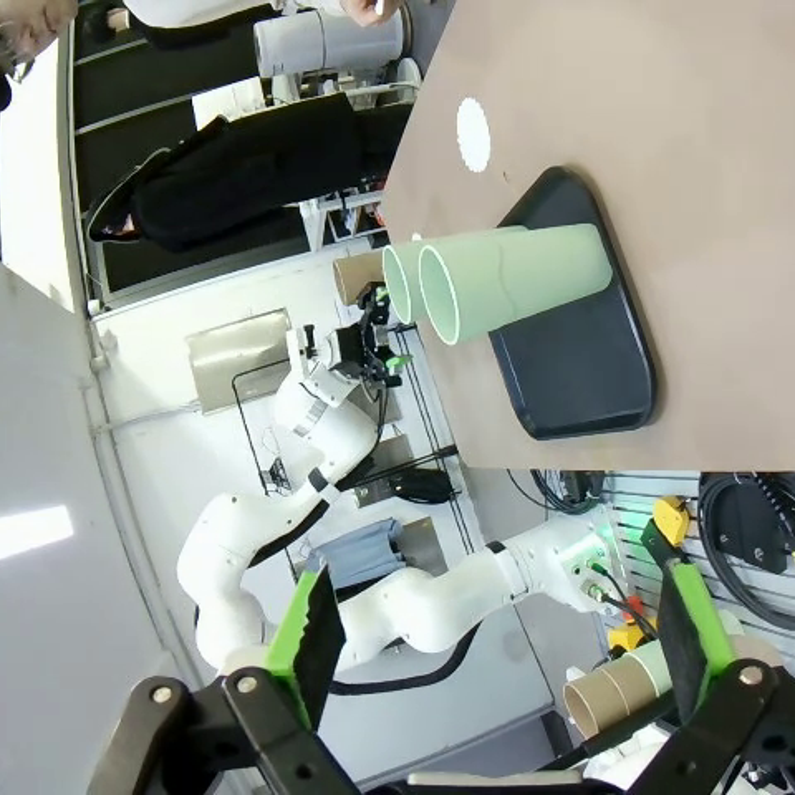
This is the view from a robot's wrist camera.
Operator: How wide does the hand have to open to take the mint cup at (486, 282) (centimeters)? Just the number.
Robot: 7
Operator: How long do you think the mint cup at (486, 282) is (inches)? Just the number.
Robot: 7
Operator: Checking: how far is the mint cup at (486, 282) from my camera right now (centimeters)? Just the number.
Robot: 47
